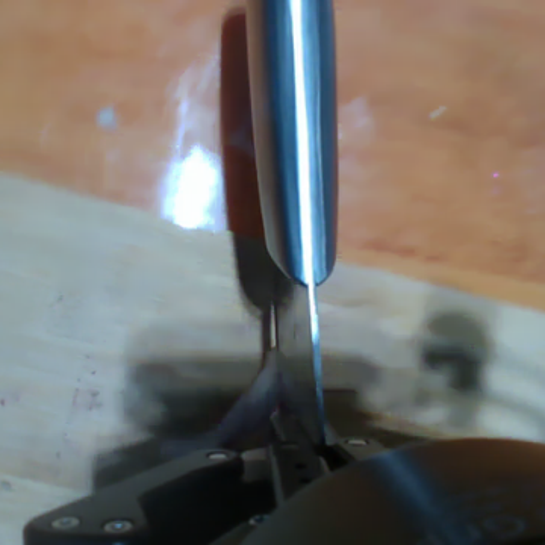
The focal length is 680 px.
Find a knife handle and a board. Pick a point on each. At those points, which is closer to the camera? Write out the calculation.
Knife handle: pixel (288, 23), depth: about 17.1 cm
Board: pixel (103, 323), depth: about 26.5 cm
Comparison: 17.1 < 26.5
Answer: knife handle
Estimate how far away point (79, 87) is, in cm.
28.2
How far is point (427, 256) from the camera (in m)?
0.281
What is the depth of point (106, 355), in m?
0.266
